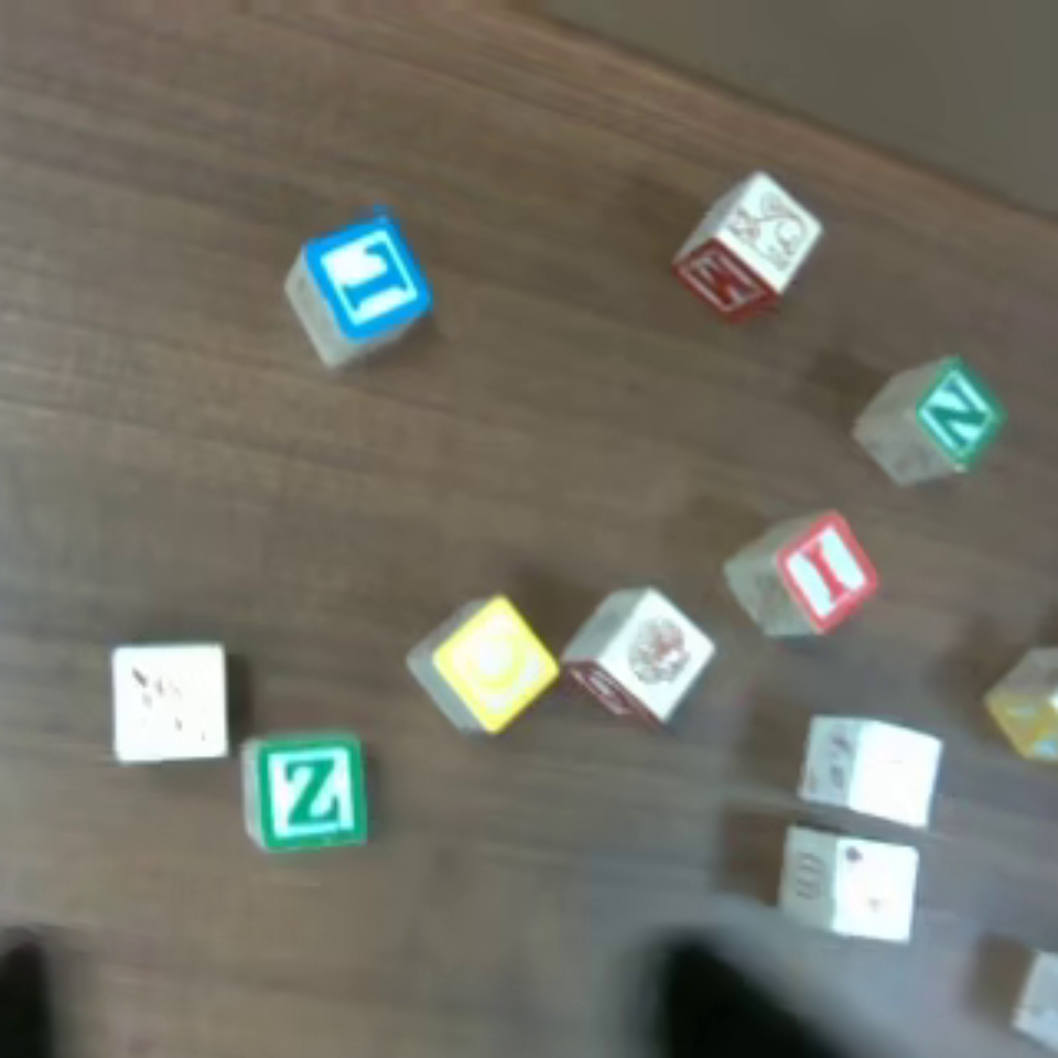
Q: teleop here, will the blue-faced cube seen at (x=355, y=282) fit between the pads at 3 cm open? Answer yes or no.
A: no
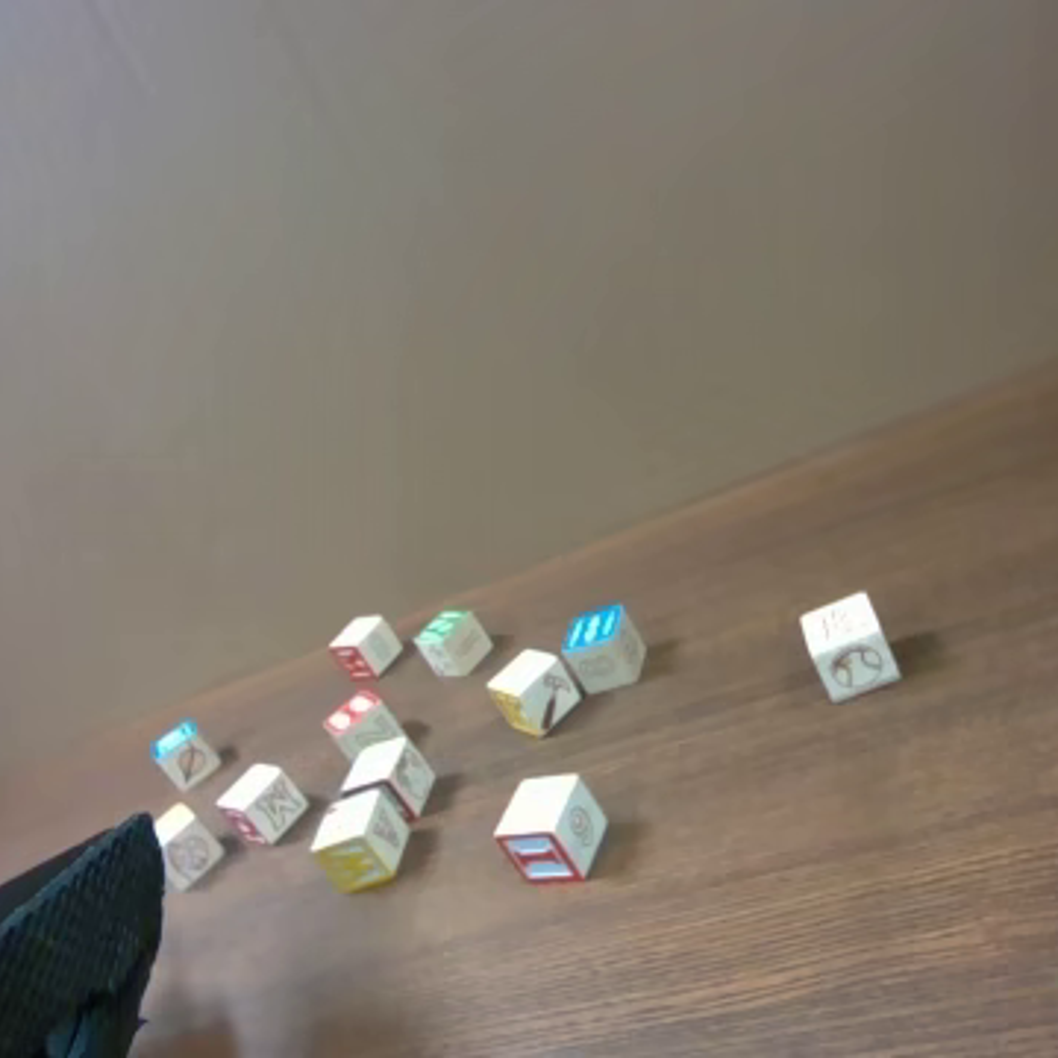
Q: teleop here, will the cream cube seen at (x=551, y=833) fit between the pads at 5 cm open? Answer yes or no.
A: yes
